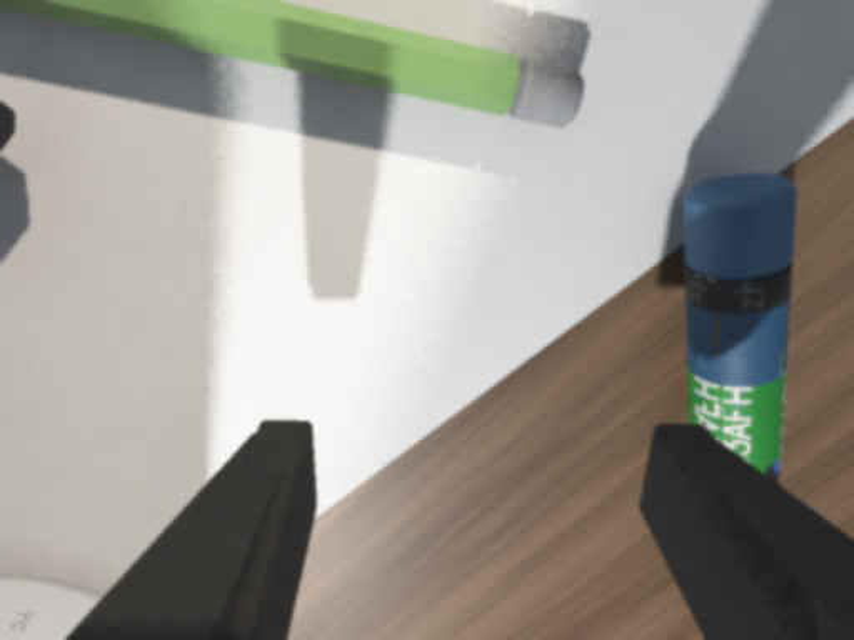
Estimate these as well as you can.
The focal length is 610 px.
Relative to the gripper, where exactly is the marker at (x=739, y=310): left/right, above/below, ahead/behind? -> I'd say 39 millimetres right, 19 millimetres up and 12 millimetres forward.
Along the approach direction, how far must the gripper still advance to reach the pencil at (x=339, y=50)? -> Approximately 16 millimetres.
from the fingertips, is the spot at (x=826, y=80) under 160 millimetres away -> Yep
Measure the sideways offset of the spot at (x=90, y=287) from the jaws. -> About 63 millimetres left.
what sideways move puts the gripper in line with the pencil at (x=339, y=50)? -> Something like 19 millimetres left.
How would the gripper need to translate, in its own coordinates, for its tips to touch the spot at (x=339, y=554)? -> Estimate: 26 millimetres left, 40 millimetres down and 25 millimetres forward.
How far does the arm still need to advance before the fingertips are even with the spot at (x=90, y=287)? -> 22 millimetres.
